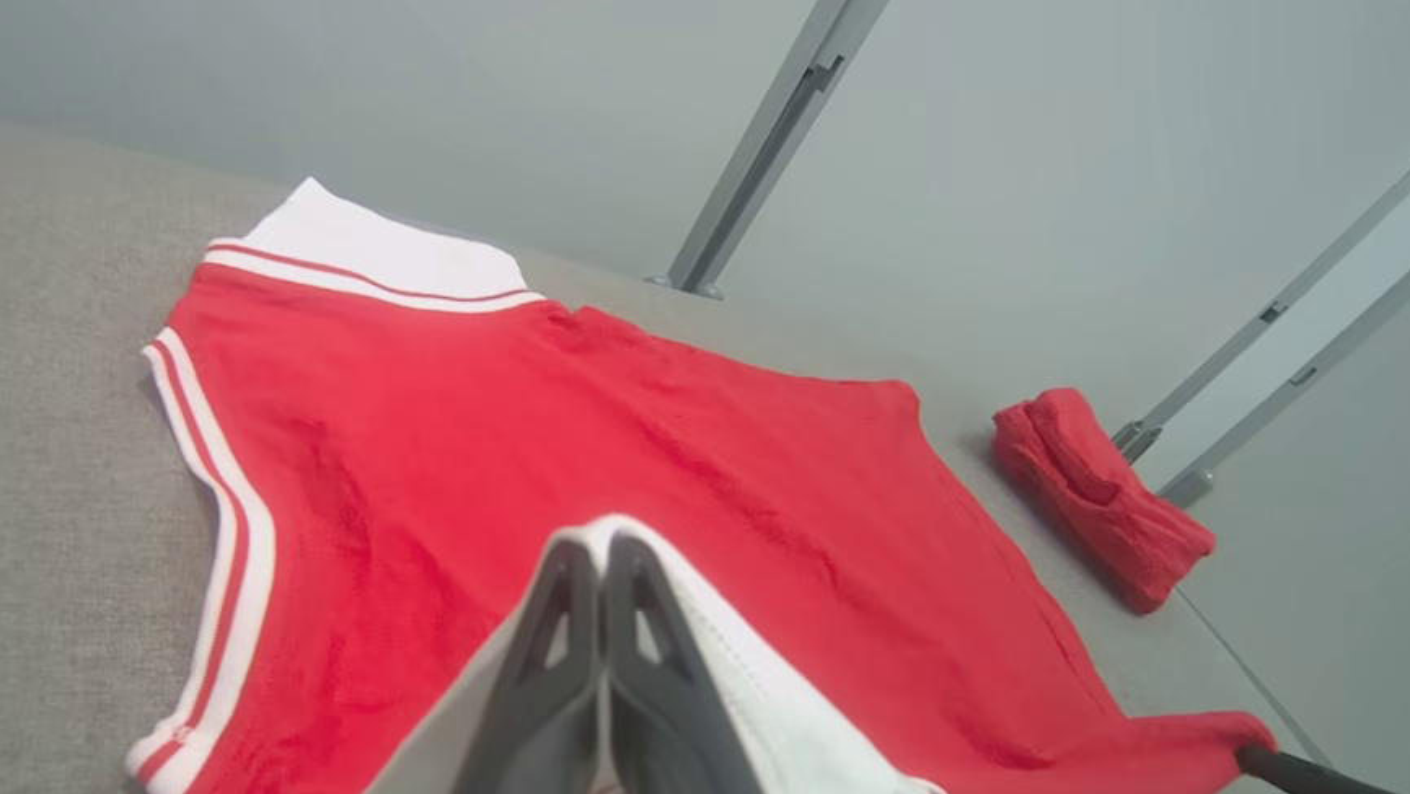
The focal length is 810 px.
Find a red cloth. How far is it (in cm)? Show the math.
Position in the image: (1145, 543)
Edges: (1015, 405), (1181, 581)
Size in the image = √((1181 - 1015)² + (581 - 405)²) = 242 px
Physical size ≈ 14.0 cm
Depth = focal length · physical size / size in the image = 810 · 14.0 / 242 = 46.9 cm
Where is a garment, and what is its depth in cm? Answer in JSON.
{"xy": [427, 421], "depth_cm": 30.4}
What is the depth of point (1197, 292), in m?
1.183
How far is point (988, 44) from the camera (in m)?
0.800
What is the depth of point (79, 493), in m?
0.227
